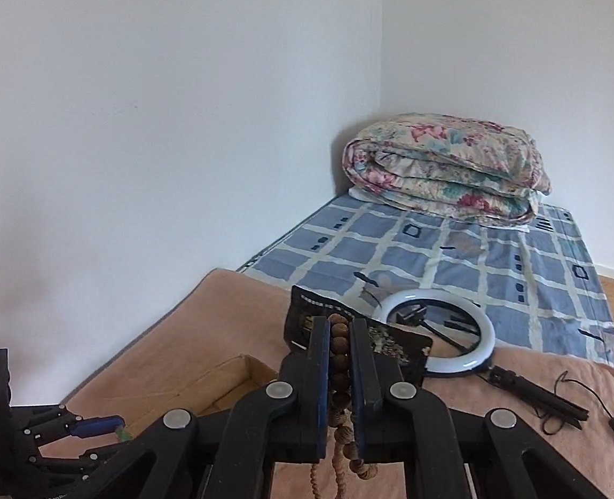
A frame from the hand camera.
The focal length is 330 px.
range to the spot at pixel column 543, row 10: 857 mm.
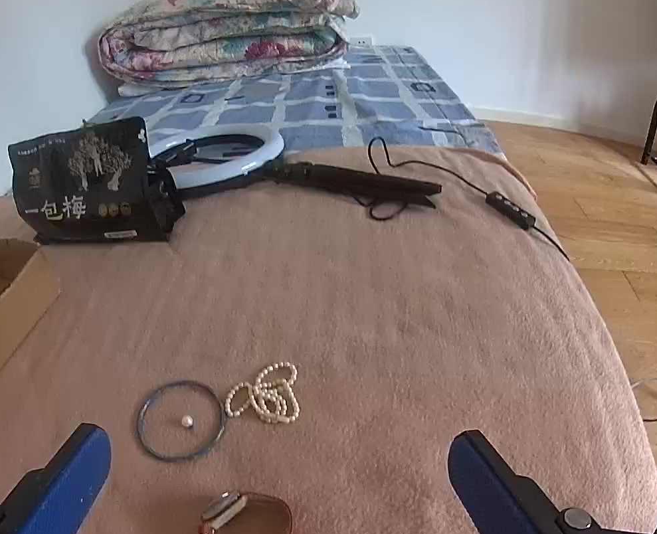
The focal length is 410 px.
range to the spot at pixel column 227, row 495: 219 mm.
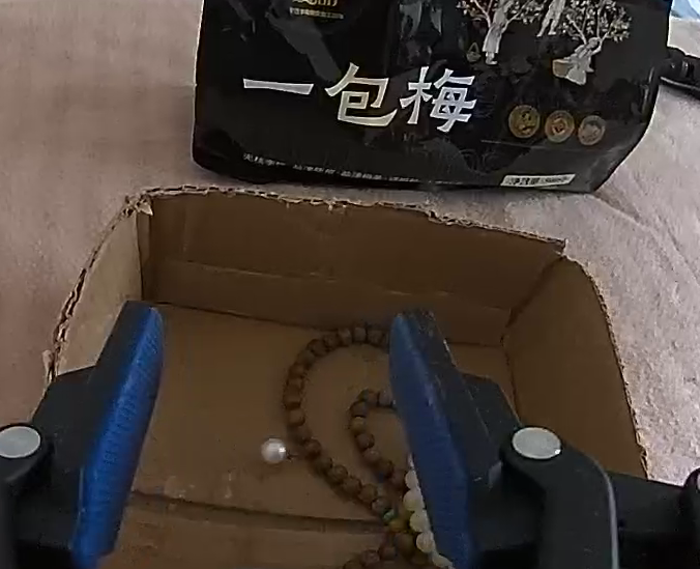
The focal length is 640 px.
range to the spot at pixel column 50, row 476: 76 mm.
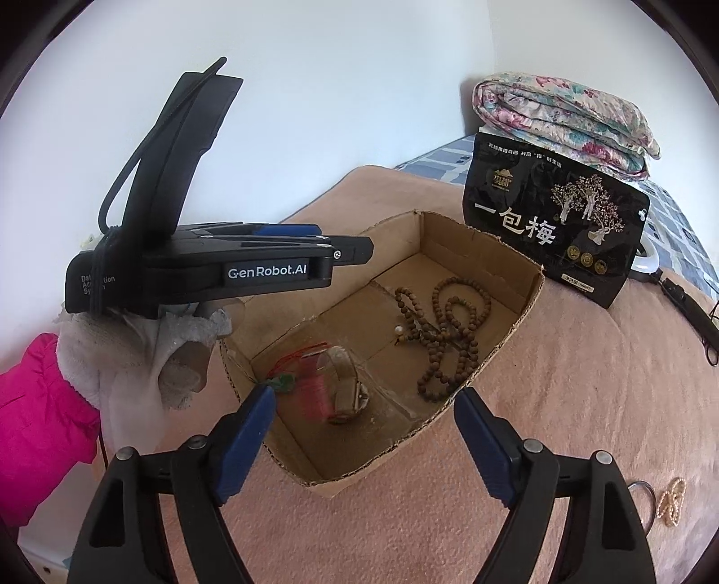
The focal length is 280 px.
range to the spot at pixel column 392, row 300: 292 mm.
